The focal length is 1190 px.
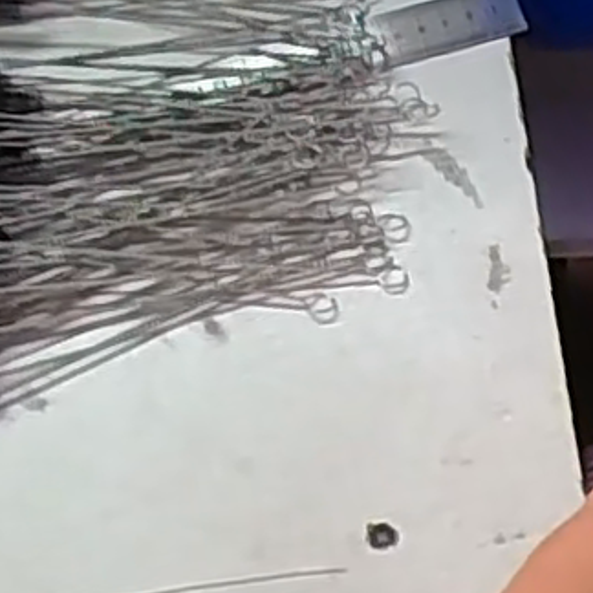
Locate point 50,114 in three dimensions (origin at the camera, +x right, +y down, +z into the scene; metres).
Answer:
(-0.092, -0.069, 0.462)

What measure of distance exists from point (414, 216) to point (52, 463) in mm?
150

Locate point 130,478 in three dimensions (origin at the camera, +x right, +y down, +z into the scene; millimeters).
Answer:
(-54, 60, 408)

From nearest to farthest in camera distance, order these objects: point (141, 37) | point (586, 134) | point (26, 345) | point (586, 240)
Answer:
point (26, 345) < point (141, 37) < point (586, 134) < point (586, 240)

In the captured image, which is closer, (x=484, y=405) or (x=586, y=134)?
(x=484, y=405)

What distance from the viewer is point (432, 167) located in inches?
17.16

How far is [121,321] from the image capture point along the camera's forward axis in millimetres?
433

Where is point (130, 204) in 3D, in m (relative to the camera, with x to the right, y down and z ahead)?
(-0.059, -0.034, 0.438)

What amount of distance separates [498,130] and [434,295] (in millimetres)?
71

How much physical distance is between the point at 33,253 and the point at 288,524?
13.2 cm

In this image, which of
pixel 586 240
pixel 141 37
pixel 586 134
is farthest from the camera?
pixel 586 240

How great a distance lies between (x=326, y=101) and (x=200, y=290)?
0.09 meters

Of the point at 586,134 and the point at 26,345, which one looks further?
the point at 586,134

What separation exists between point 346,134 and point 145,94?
0.08m

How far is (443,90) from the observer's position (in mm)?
448

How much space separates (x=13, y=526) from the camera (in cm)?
40.7

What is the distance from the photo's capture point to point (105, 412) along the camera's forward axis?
41.9 centimetres

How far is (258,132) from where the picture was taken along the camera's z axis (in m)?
0.44

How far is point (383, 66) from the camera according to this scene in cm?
45.6

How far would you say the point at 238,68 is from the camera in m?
0.46

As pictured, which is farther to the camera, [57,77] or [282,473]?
[57,77]

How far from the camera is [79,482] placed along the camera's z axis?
1.345 ft

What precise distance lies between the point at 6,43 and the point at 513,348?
241mm
